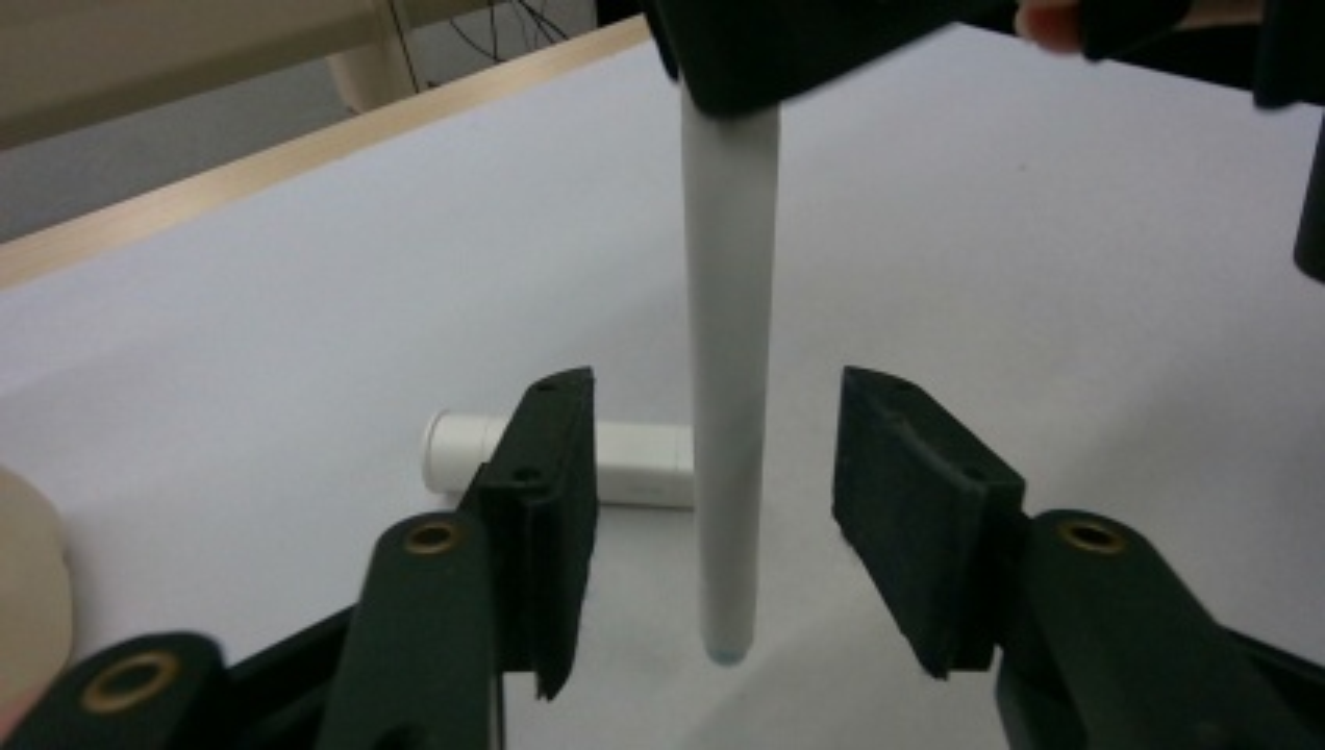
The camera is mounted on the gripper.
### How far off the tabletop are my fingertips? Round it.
10 centimeters

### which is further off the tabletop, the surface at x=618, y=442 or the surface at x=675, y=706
the surface at x=618, y=442

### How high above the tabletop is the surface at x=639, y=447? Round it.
2 centimeters

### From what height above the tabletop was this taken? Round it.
18 centimeters

